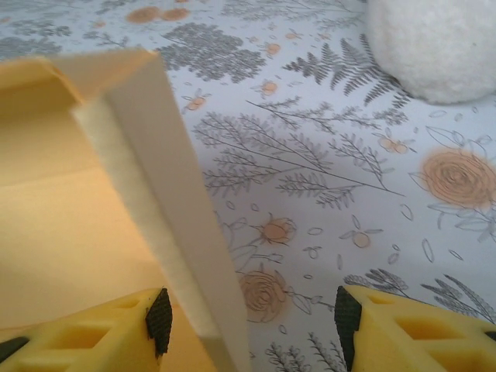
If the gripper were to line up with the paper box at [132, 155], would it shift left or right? Left
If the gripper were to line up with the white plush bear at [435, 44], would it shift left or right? Right
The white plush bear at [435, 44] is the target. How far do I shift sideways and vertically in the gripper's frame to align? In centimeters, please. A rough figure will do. 11 cm to the right, then 7 cm up
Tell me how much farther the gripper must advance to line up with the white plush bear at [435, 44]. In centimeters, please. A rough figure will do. Around 13 cm
